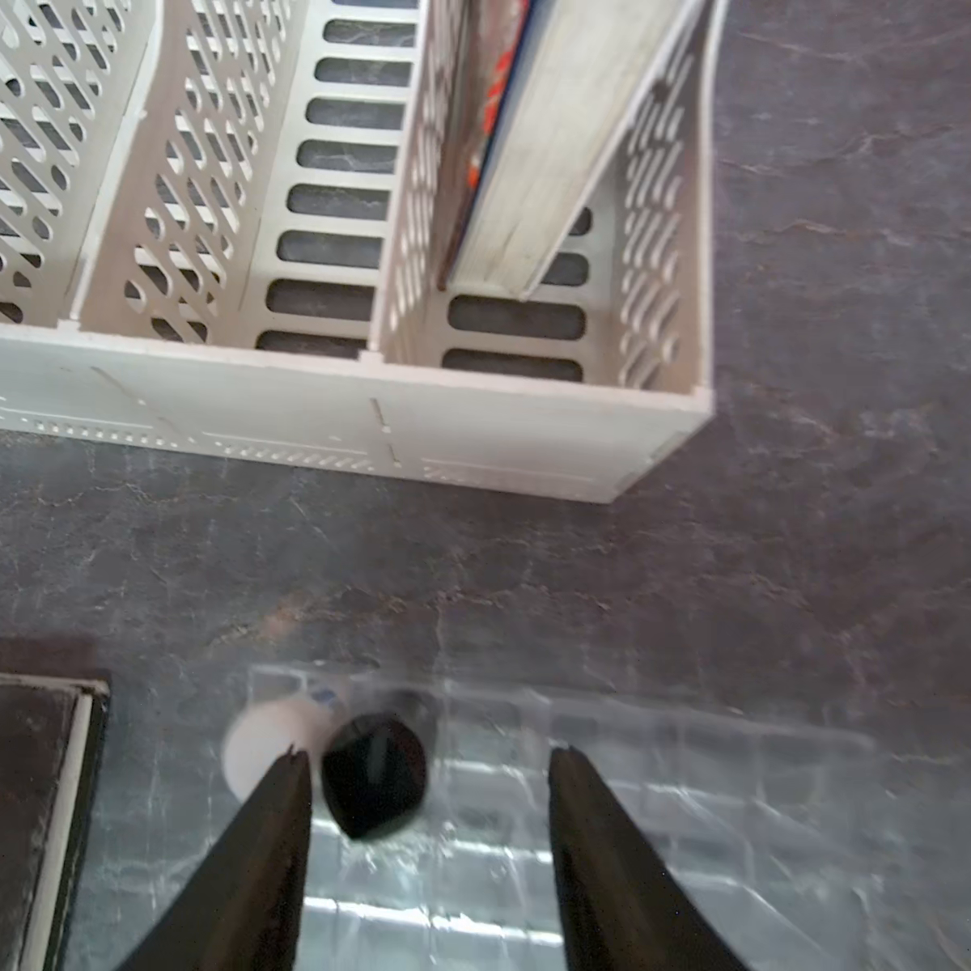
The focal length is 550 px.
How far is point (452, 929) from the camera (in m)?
0.18
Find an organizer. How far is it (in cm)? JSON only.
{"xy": [62, 217], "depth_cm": 23.5}
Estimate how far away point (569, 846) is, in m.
0.08
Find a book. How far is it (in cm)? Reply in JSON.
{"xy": [596, 48], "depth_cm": 13.3}
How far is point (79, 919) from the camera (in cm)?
18.5
